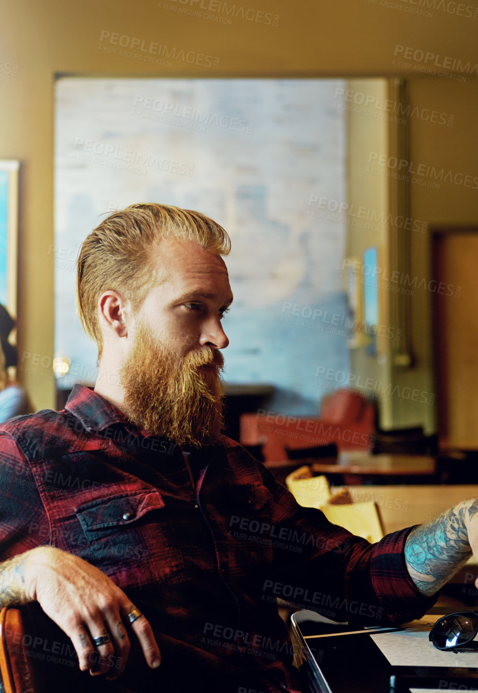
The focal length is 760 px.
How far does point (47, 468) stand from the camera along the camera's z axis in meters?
1.22

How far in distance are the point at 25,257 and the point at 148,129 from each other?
4573mm

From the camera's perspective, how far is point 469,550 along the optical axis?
4.00ft

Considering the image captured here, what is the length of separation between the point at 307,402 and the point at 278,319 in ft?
3.33

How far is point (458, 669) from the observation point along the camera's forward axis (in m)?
1.04

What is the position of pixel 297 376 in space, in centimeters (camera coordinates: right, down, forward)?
(67, 35, 879)

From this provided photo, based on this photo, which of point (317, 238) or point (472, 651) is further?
point (317, 238)

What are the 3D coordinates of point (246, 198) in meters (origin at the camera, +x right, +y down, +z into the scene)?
(0.09, -1.72, 8.91)

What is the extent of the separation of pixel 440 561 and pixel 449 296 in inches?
226

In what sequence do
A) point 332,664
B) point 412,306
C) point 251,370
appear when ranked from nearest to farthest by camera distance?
point 332,664 < point 412,306 < point 251,370

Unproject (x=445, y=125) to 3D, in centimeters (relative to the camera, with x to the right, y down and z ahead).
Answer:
(164, -176, 614)

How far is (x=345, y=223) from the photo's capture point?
8936mm

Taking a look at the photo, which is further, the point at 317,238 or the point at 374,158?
the point at 317,238

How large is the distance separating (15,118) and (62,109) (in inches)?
169

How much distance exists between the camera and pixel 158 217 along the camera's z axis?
1.44 meters

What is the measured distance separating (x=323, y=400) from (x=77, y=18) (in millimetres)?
4494

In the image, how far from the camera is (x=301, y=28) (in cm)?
494

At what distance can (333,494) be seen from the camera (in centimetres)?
231

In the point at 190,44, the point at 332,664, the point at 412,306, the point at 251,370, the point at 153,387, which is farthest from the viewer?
the point at 251,370

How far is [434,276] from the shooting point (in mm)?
6649

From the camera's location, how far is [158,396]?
1375mm

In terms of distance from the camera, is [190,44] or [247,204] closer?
[190,44]

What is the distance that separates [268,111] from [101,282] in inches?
316
